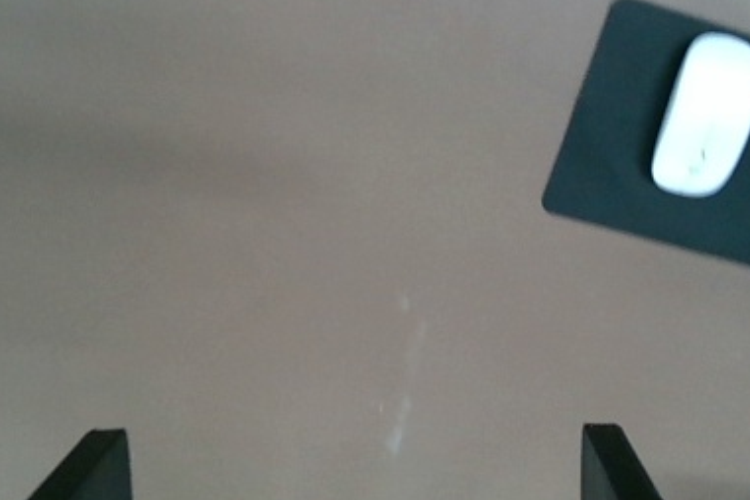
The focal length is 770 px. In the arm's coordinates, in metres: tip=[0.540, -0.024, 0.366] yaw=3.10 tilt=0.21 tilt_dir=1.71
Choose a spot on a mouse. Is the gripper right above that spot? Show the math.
Mouse: at (709, 117)
Spot straight below the gripper: (370, 84)
Offset right in the image ≈ 0.230 m
Offset up in the image ≈ -0.024 m
Image right, in the arm's axes = (cos(yaw), sin(yaw)) = (cos(3.10), sin(3.10)) = (-0.999, 0.042)
Image up, in the arm's axes = (-sin(yaw), cos(yaw)) = (-0.042, -0.999)
Move = offset right * image right + offset up * image up = 0.230 * (-0.999, 0.042) + (-0.024) * (-0.042, -0.999) = (-0.229, 0.034) m
New position = tip + move = (0.540, -0.024) + (-0.229, 0.034) = (0.311, 0.010) m
Distance to move = sqrt((-0.229)^2 + 0.034^2) = 0.232 m
Lined up (within 0.02 m)? 0.232 >= 0.02, so no
